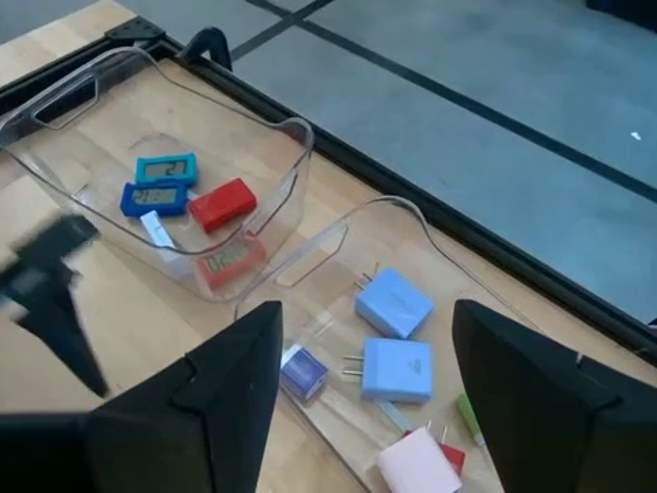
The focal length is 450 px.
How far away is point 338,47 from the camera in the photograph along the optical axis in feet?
6.958

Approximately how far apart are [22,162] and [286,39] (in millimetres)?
1878

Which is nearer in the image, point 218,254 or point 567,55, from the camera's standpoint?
point 218,254

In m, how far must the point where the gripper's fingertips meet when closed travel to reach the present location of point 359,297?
0.290

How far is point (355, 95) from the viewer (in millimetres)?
1925

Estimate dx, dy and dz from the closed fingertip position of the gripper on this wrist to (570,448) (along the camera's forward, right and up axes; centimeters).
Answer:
(-4.7, 2.3, -1.1)

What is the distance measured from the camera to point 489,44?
2.166 m

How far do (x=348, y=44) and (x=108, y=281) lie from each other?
6.582 feet

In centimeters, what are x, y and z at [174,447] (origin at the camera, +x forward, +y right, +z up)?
(5.1, -1.8, -2.3)

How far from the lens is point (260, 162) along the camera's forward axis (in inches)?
20.54

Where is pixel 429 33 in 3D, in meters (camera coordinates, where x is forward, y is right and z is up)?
(2.206, 0.505, 1.067)

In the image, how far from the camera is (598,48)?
216.5cm

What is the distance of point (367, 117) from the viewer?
184.7cm

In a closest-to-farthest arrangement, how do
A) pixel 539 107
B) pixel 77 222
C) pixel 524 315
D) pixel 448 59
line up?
pixel 77 222 < pixel 524 315 < pixel 539 107 < pixel 448 59

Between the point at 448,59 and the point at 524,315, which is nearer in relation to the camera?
the point at 524,315

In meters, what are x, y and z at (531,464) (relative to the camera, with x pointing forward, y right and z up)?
(0.073, 0.034, -0.036)

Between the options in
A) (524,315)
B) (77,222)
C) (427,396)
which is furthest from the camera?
(524,315)

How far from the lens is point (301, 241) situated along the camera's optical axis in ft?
1.519

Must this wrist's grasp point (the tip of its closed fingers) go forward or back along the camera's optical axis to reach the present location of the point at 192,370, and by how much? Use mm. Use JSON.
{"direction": "back", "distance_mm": 40}

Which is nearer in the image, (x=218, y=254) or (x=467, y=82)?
(x=218, y=254)

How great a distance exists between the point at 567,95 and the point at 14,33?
8.473ft

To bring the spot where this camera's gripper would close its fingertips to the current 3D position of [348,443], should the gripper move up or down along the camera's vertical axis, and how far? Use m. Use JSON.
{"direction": "down", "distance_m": 0.141}

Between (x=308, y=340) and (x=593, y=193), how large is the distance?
5.321 ft

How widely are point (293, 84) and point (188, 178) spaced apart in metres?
1.604

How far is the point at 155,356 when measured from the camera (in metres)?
0.393

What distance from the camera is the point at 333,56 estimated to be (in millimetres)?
2078

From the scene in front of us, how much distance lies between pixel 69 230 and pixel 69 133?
0.374 m
